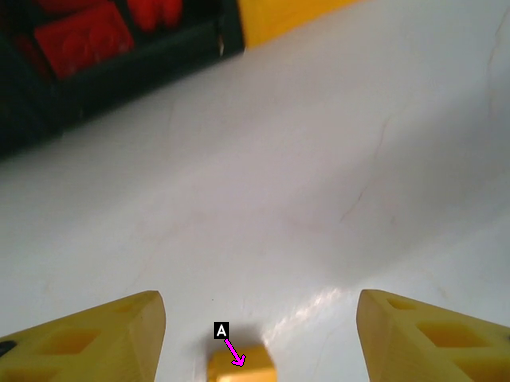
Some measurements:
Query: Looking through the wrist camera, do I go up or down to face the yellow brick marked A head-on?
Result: down
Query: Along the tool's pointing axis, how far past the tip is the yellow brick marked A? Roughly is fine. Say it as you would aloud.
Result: sixty-three millimetres
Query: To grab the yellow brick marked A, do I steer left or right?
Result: left
